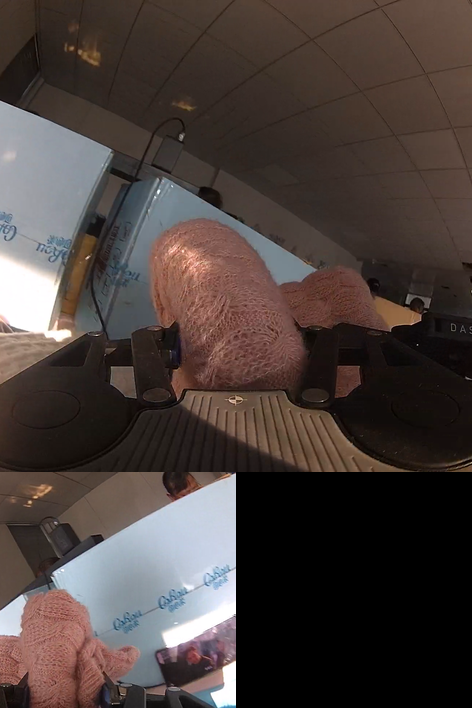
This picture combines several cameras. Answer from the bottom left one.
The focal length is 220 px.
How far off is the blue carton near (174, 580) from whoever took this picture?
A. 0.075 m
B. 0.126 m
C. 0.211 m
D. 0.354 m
D. 0.354 m
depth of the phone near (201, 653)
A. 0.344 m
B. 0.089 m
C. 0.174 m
A. 0.344 m
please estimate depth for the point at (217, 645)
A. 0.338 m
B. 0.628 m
A. 0.338 m
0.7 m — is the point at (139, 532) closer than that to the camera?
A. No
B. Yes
B. Yes
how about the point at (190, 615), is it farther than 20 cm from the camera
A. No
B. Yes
B. Yes
